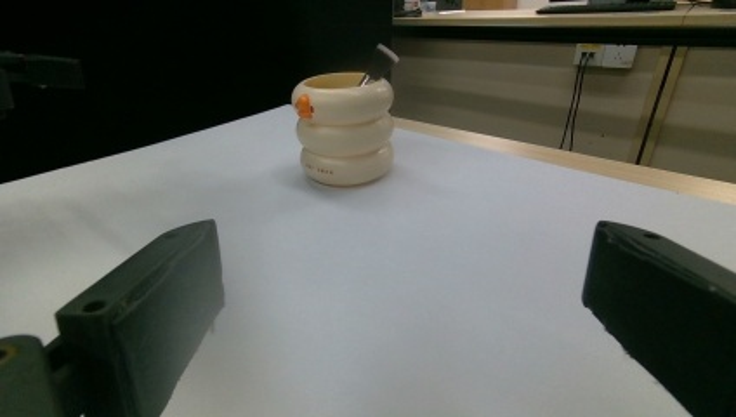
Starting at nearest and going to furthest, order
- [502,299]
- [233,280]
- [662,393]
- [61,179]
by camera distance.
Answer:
[662,393], [502,299], [233,280], [61,179]

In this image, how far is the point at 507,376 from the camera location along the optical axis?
0.192m

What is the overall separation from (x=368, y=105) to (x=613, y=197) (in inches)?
9.43

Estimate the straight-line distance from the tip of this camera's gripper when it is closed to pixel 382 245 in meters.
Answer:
0.187

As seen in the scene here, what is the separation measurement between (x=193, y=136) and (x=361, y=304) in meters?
0.457

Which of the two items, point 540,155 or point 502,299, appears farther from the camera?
point 540,155

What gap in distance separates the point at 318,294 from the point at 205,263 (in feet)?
0.599

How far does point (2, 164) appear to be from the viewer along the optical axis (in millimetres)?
670

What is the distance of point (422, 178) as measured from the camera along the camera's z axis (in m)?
0.398

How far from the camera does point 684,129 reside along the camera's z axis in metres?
1.189

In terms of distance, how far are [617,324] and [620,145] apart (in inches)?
59.21

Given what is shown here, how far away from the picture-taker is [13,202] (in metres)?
0.407

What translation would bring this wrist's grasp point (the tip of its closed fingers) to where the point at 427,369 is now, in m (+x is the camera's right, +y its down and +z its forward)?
(0.023, 0.079, 0.086)

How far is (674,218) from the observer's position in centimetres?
30.7

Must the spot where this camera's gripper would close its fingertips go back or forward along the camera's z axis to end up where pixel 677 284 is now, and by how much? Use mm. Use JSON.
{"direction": "back", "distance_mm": 47}

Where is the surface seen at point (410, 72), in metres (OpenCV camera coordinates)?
(0.193, -0.610, 1.693)

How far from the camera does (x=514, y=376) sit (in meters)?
0.191

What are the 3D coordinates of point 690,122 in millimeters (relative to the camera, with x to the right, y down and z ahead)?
(1011, -267, 1173)

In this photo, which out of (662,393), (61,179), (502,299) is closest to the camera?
(662,393)

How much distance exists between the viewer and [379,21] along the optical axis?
1.357 m

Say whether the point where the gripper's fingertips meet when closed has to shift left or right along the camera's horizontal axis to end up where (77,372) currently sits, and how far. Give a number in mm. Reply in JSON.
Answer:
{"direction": "left", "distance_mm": 51}

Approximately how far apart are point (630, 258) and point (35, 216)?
48.7cm

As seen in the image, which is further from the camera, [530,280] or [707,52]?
[707,52]

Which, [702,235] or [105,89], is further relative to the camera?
[105,89]

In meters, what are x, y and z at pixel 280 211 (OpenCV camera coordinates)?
(-0.082, 0.003, 0.355)

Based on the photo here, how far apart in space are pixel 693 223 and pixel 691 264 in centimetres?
30.9

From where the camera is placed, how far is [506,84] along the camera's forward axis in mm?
1456
